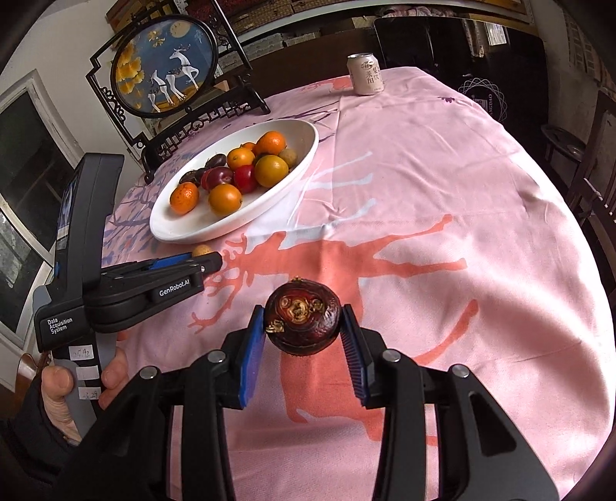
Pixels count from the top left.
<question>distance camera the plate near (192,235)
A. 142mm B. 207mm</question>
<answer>B. 207mm</answer>
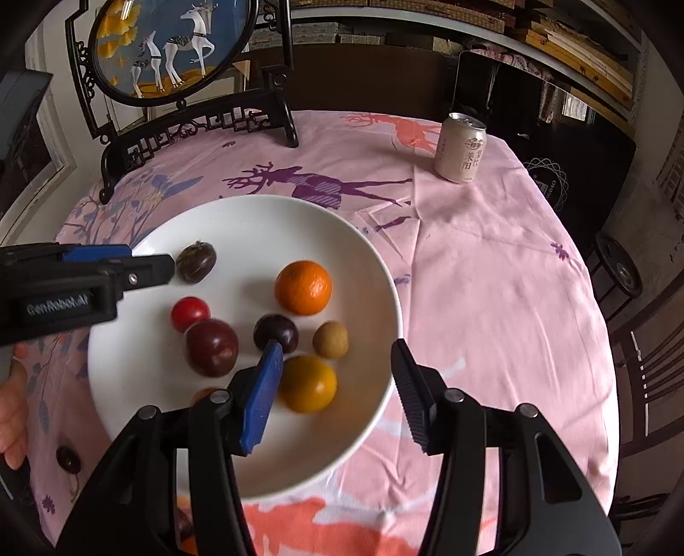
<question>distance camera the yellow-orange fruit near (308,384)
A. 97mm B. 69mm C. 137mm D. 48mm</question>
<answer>C. 137mm</answer>
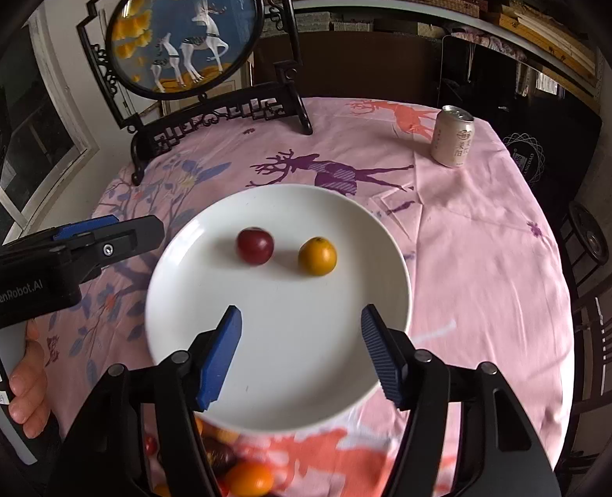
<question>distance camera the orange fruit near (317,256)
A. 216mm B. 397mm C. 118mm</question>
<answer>A. 216mm</answer>
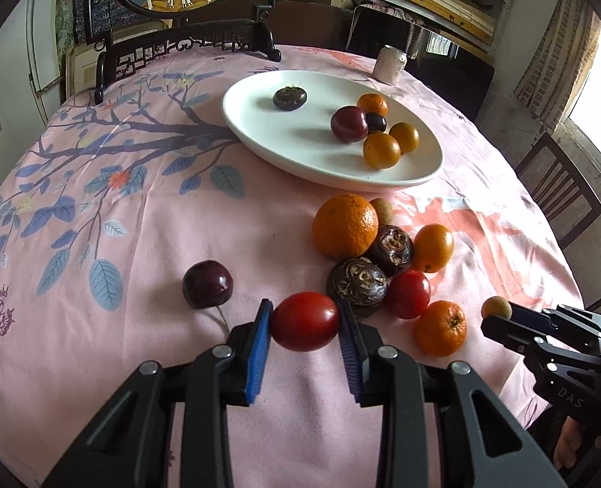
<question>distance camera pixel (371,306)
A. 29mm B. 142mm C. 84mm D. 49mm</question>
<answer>B. 142mm</answer>
